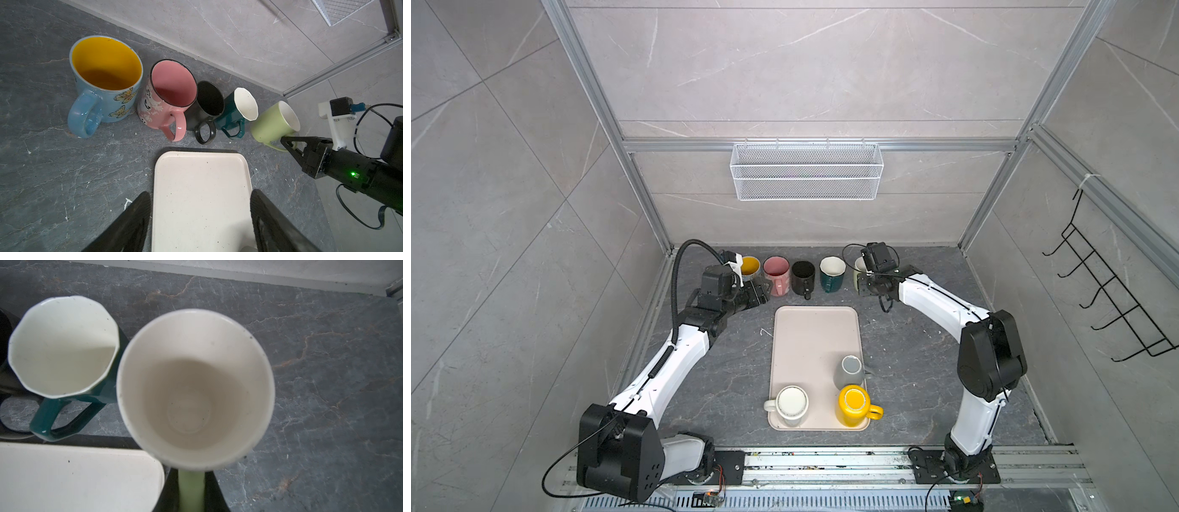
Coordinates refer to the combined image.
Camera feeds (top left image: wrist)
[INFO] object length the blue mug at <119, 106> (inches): 5.1
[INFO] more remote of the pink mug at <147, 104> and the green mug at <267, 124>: green mug
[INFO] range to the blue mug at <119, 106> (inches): 8.6
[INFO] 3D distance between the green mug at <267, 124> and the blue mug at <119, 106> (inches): 13.5
